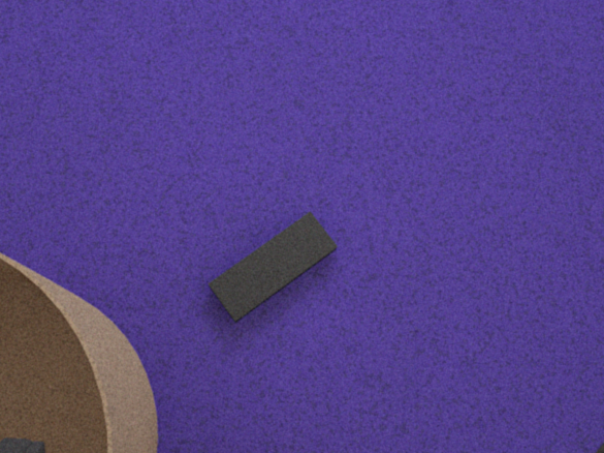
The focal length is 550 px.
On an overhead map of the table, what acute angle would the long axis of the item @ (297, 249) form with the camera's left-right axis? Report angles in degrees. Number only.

37

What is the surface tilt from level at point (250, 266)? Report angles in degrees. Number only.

0

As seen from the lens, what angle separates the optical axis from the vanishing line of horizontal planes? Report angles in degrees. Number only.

72

